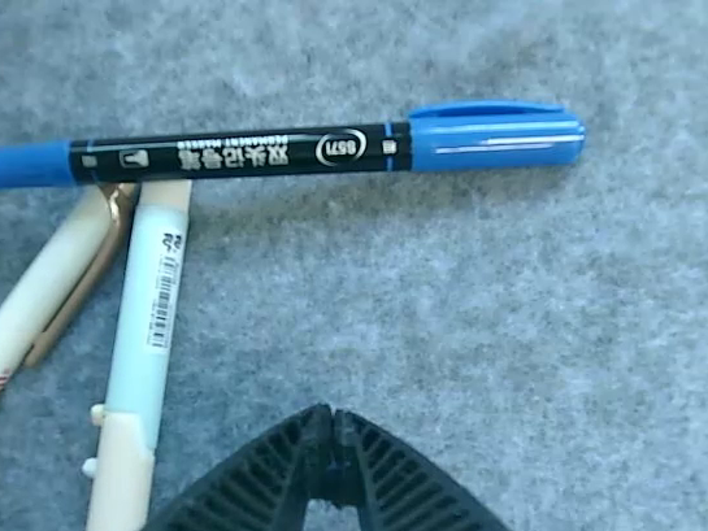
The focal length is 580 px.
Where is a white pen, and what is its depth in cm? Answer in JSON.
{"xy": [127, 418], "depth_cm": 13.2}
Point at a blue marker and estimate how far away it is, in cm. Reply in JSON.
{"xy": [463, 135], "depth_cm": 13.2}
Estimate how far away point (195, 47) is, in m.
0.15
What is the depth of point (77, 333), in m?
0.15
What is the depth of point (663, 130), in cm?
14.3
